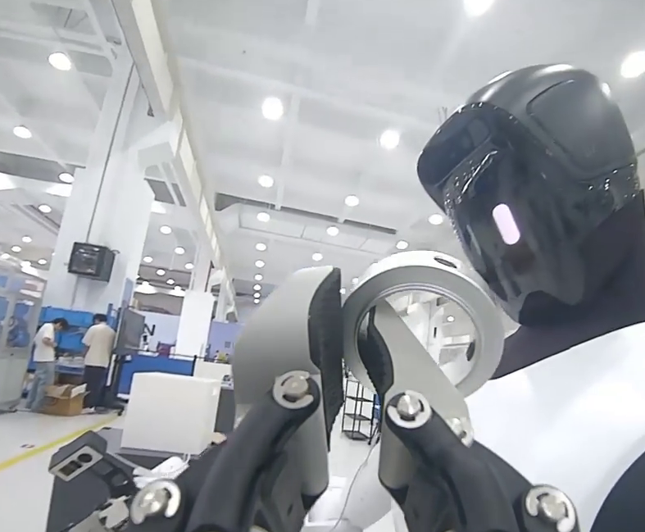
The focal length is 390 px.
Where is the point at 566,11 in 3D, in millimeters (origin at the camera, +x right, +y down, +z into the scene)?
(2396, -2524, 3808)

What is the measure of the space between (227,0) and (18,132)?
12.933 ft

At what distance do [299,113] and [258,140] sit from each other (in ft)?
3.068

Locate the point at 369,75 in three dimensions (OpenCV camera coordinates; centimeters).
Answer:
(56.9, -230.2, 492.4)

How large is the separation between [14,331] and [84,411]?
1.581 m

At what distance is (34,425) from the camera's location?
4.787 m

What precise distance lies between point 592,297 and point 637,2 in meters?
4.953

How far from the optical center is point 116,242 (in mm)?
5810

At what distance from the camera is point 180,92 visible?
560.2 cm

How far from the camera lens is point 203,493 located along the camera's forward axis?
2.70 inches

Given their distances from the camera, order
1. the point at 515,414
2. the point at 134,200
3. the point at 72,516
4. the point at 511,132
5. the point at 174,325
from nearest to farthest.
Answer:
the point at 515,414 → the point at 511,132 → the point at 72,516 → the point at 134,200 → the point at 174,325

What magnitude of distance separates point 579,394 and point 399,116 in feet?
18.351

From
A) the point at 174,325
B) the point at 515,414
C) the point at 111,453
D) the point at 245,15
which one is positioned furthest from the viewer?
the point at 174,325

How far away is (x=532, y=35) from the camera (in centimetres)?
409.4

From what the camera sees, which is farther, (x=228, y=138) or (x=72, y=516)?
(x=228, y=138)

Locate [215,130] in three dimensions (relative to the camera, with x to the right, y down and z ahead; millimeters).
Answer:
(-1601, -2029, 6237)

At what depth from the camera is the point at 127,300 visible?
20.378 ft

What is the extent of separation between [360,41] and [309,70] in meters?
0.748

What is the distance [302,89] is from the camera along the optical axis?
207.11 inches

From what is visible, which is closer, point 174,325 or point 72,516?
point 72,516

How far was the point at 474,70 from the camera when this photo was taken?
459.6cm

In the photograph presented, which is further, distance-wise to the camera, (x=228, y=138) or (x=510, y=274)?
(x=228, y=138)

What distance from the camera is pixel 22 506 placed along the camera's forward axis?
101.83 inches
